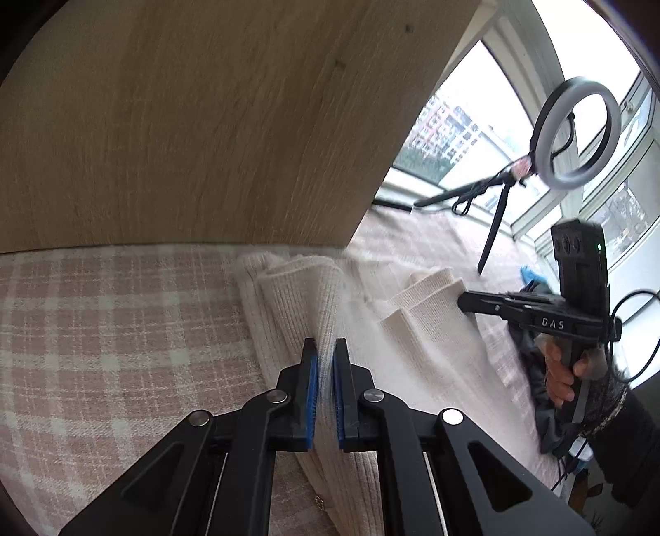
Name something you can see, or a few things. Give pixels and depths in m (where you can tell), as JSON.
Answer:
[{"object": "tripod", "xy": [503, 212]}, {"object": "pink plaid cloth", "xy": [103, 330]}, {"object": "dark garment", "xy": [532, 371]}, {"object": "cream ribbed knit garment", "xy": [413, 351], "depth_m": 0.197}]

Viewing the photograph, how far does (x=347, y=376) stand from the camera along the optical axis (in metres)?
0.088

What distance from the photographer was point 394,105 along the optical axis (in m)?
0.143

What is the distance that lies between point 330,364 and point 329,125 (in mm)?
140

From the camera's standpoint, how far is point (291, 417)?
68 mm

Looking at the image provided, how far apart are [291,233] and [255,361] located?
0.365 feet

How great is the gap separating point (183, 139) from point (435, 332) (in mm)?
251

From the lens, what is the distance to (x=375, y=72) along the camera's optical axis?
4.62 inches

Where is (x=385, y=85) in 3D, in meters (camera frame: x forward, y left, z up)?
(0.128, -0.037, 0.125)

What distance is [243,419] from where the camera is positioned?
0.062 metres

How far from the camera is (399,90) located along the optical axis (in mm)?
133

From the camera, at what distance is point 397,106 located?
144 mm

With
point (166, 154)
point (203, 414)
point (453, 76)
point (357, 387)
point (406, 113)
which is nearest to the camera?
point (203, 414)

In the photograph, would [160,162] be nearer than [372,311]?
Yes

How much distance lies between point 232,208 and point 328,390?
13.4 cm

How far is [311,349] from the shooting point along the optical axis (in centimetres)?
10.6

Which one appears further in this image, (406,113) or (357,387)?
(406,113)

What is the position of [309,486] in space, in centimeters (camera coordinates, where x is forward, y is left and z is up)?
(11.2, 1.1, -12.2)
